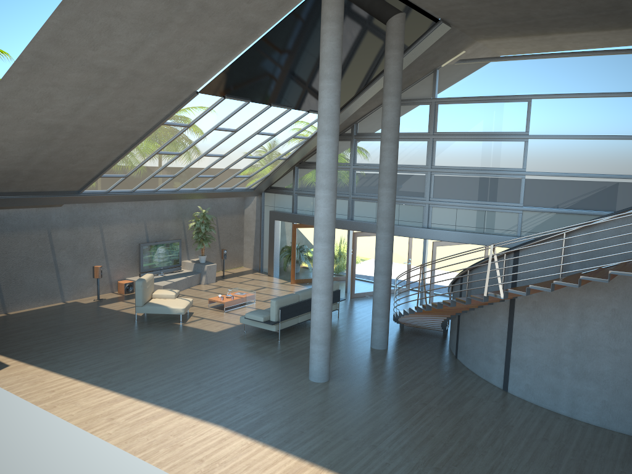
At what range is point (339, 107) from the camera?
367 inches

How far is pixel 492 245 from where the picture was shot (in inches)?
324

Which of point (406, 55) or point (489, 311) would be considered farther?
point (406, 55)

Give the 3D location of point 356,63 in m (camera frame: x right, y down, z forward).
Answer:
(0.91, -3.90, 12.33)

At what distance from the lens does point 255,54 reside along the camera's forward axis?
33.8ft

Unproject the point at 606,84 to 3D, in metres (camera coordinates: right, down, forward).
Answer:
(6.72, -3.54, 12.67)

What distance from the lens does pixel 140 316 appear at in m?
13.6

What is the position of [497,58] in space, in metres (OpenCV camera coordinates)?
(4.54, -4.46, 13.68)

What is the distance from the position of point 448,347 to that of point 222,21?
8.04 m

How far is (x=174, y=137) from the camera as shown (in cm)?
1242

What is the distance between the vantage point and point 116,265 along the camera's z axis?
1597 centimetres

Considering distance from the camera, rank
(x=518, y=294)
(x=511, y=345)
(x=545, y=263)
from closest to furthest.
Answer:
1. (x=518, y=294)
2. (x=545, y=263)
3. (x=511, y=345)

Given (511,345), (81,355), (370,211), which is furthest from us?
(370,211)

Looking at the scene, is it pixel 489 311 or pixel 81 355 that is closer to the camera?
pixel 489 311

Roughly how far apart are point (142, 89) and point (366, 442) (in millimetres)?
7242

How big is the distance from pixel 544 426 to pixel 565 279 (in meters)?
2.43

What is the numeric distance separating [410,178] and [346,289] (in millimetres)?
3997

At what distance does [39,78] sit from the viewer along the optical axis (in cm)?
862

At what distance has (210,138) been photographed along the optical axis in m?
13.3

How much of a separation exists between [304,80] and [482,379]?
286 inches

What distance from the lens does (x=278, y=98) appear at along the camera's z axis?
12.6 meters

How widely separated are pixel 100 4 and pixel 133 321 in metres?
7.78

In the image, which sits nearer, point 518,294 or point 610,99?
point 518,294
